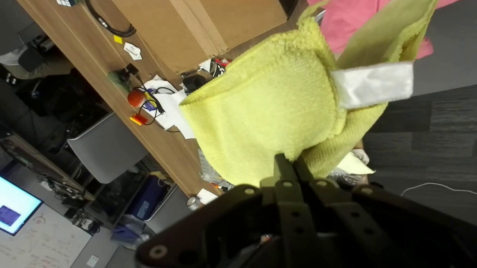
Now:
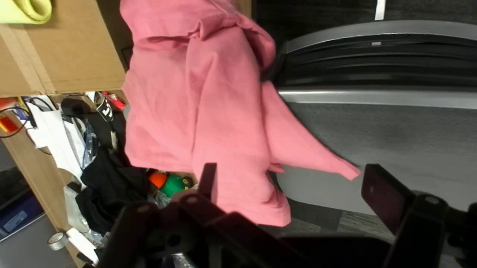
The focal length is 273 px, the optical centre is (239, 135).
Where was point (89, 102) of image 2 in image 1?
[204, 73]
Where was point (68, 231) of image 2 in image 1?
[198, 194]
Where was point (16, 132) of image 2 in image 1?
[147, 124]
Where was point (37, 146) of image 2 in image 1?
[165, 128]
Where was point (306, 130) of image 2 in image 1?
out of view
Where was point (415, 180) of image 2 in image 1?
out of view
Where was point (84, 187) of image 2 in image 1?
hidden
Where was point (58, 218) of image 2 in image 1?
[188, 185]
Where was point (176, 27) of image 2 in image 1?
out of view
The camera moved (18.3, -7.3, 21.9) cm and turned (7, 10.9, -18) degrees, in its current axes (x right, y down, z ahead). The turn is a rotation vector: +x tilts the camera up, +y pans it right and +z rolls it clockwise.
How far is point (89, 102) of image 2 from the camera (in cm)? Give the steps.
Same point in image 1: (204, 73)
Lens distortion: small
Corrected for the turn = (204, 73) rotated by (-7, -10.9, 18) degrees = (168, 89)
Disparity in x = 168 − 89 = 79 px
Pixels from centre = 168 − 239 = -71 px
Depth = (focal length × move right − pixels from centre × move ahead) / disparity = (273 × 18.3 − (-71) × 21.9) / 79 = (4995.9 − (-1554.9)) / 79 = 6550.8 / 79 = 82.9 cm
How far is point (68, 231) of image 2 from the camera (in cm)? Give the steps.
Same point in image 1: (198, 194)
Lens distortion: small
Corrected for the turn = (198, 194) rotated by (-7, -10.9, 18) degrees = (117, 208)
Disparity in x = 117 − 68 = 49 px
Pixels from centre = 117 − 239 = -122 px
Depth = (focal length × move right − pixels from centre × move ahead) / disparity = (273 × 18.3 − (-122) × 21.9) / 49 = (4995.9 − (-2671.8)) / 49 = 7667.7 / 49 = 156.5 cm
